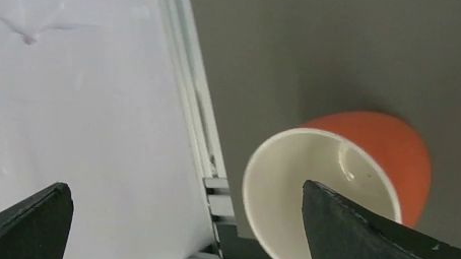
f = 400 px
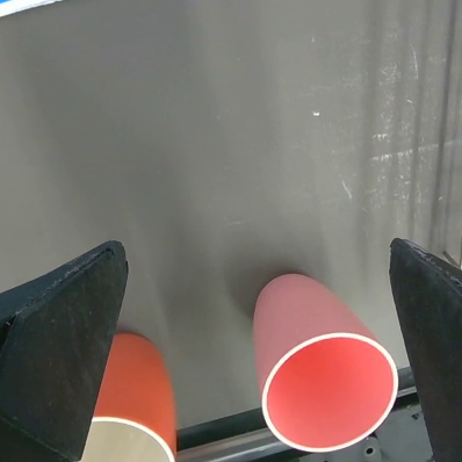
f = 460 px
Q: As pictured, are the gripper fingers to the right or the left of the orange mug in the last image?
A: right
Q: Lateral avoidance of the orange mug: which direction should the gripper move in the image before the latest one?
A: left
